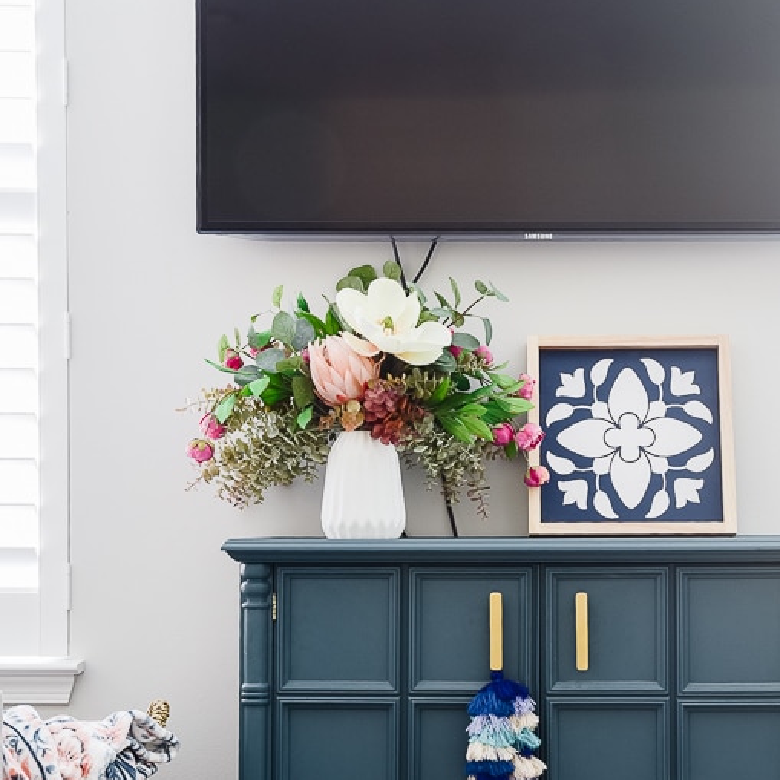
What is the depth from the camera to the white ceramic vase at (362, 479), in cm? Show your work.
Edge pixels: (361, 430), (361, 541)
Real size parallel to the image plane ≈ 20.3 cm
Apparent size = 541 − 430 = 111 px
Focal length ≈ 1260 px
Depth = focal length × real size ÷ apparent size = 1260 × 20.3 ÷ 111 = 230.4 cm
